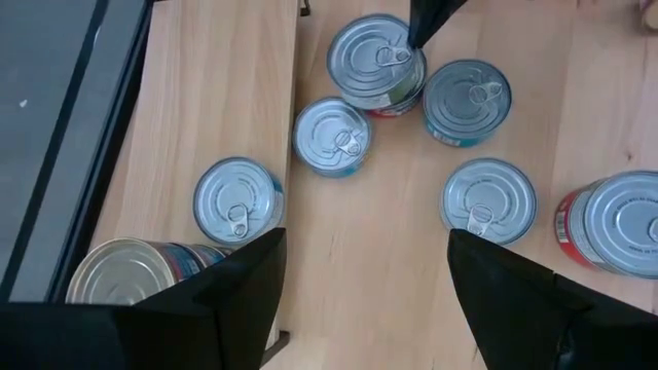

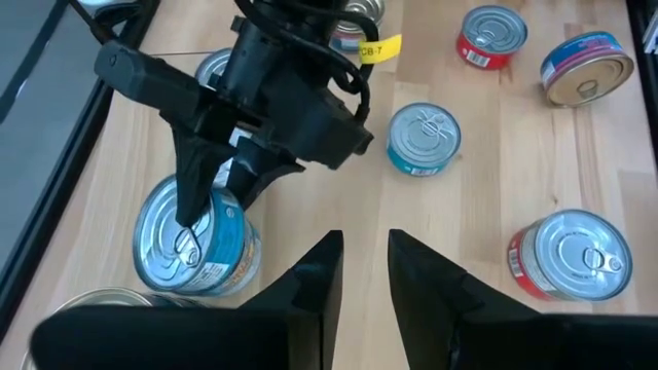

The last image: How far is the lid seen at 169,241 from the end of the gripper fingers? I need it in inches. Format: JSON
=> {"result_in": 7.0}
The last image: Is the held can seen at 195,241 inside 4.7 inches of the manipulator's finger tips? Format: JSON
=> {"result": false}
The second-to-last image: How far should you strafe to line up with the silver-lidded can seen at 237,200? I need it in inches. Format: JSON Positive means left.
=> {"left_in": 4.0}
